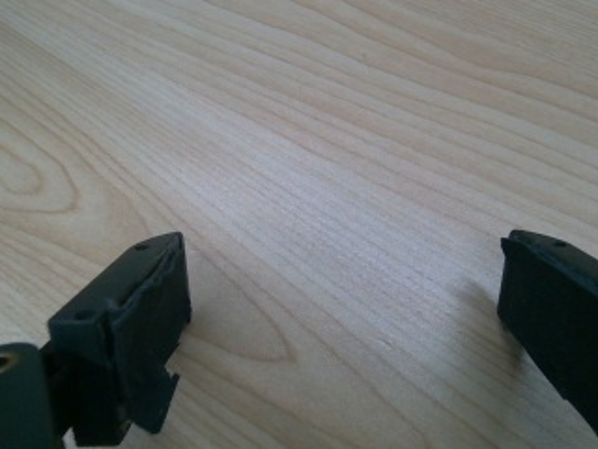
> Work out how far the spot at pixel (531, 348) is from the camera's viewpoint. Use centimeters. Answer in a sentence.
From the lens, the spot at pixel (531, 348) is about 7.8 centimeters away.
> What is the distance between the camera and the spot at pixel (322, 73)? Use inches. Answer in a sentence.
Looking through the camera, the spot at pixel (322, 73) is about 5.7 inches away.
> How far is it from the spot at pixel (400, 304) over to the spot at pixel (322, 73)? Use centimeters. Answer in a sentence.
The spot at pixel (322, 73) lies at a distance from the spot at pixel (400, 304) of about 8.7 centimeters.
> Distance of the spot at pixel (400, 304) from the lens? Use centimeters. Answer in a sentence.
The spot at pixel (400, 304) has a depth from the camera of 10.5 centimeters.
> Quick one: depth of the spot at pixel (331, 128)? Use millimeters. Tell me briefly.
The spot at pixel (331, 128) sits 134 millimeters from the camera.
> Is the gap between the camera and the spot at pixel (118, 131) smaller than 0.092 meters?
no
